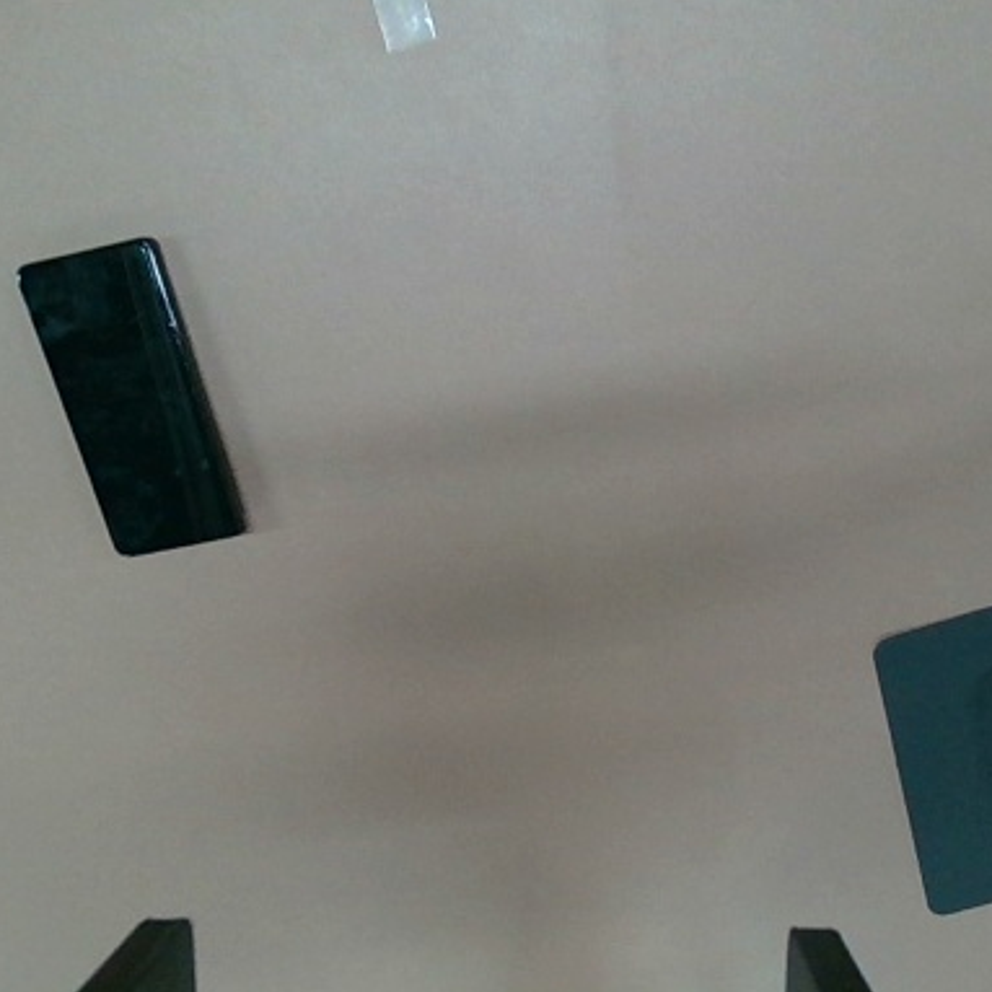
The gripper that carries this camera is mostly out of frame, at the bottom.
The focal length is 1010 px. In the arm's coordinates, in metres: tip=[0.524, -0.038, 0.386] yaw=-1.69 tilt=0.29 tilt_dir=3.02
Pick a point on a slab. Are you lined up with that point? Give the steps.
Slab: pixel (133, 394)
Spot straight below the gripper: (534, 410)
Error right in the image ≈ -0.206 m
Error up in the image ≈ 0.014 m
Image right, in the arm's axes = (cos(yaw), sin(yaw)) = (cos(-1.69), sin(-1.69)) = (-0.119, -0.993)
Image up, in the arm's axes = (-sin(yaw), cos(yaw)) = (0.993, -0.119)
Move = error right * image right + error up * image up = -0.206 * (-0.119, -0.993) + 0.014 * (0.993, -0.119) = (0.038, 0.203) m
Goal = tip + move = (0.524, -0.038) + (0.038, 0.203) = (0.562, 0.165) m
Distance to move = sqrt(0.038^2 + 0.203^2) = 0.207 m
Lined up (within 0.02 m)? 0.207 >= 0.02, so no
